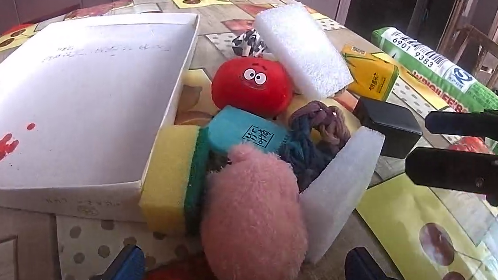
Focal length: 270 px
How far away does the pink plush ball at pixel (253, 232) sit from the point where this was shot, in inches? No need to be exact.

5 inches.

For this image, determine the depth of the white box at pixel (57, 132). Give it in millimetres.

205 millimetres.

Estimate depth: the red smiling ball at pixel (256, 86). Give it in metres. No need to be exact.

0.20 metres.

